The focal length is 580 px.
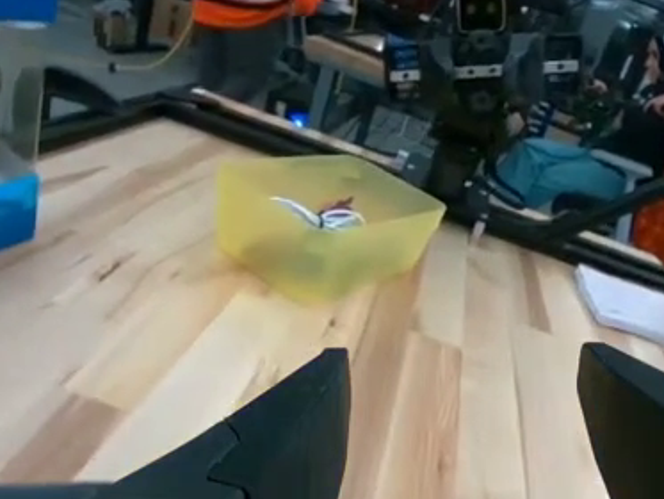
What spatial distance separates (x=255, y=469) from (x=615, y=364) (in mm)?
60

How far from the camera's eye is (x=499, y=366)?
1.441 ft

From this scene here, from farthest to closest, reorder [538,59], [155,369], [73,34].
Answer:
[73,34] → [538,59] → [155,369]

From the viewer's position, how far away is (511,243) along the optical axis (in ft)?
2.34

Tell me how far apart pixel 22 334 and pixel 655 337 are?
0.56 m

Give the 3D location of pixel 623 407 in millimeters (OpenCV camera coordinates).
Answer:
(44, 24, 81)

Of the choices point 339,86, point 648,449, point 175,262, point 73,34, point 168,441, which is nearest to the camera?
point 648,449

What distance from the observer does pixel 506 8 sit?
0.52 metres

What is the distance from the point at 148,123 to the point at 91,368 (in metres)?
0.45

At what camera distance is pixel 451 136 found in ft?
2.25

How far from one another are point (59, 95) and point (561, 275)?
58.3 cm

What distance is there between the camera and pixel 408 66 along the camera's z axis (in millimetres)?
546

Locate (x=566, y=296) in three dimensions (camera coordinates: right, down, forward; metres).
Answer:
(0.259, 0.052, 0.607)

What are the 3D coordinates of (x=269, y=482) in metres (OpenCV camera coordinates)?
(-0.007, 0.025, 0.063)

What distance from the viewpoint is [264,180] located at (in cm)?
51.1

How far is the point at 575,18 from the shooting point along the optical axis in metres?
0.55

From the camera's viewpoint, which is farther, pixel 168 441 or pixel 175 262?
pixel 175 262

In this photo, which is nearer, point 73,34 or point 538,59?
point 538,59

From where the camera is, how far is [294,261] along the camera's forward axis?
0.44 meters

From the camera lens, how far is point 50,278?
1.296ft

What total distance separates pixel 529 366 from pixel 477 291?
0.393ft

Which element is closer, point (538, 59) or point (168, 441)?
point (168, 441)

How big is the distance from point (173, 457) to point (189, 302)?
1.157 ft
